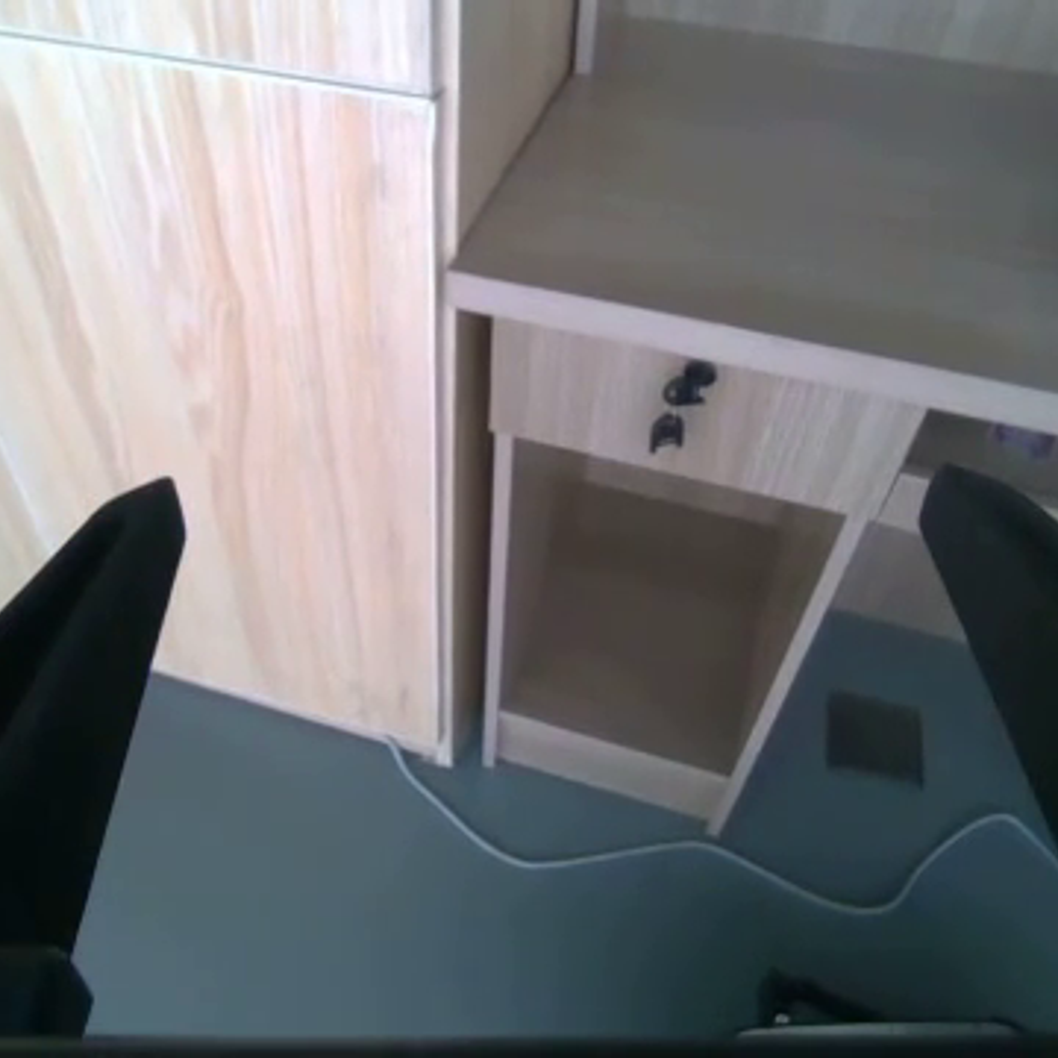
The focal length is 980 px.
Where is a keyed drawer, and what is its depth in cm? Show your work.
Position in the image: (789, 439)
Opposite edges: (496, 373), (900, 464)
Size in pixels = sqrt((900 - 496)^2 + (464 - 373)^2) = 414 px
Physical size ≈ 27.2 cm
Distance = focal length * physical size / size in pixels = 980 * 27.2 / 414 = 64.4 cm
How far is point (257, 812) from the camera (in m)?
1.055
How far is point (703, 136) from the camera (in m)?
0.727
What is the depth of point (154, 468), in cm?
83.4
